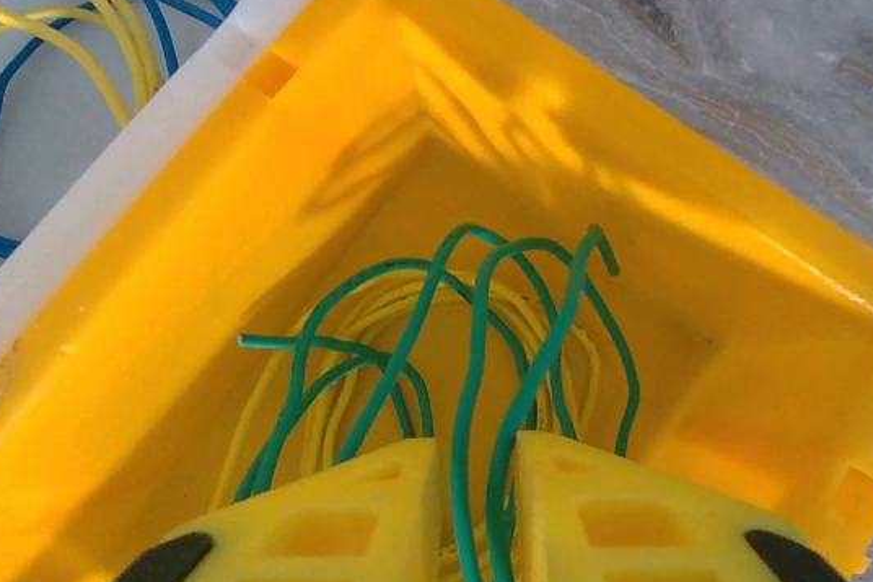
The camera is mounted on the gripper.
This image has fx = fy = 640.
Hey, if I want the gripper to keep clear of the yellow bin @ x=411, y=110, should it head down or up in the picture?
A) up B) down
B

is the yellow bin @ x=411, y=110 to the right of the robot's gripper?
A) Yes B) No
B

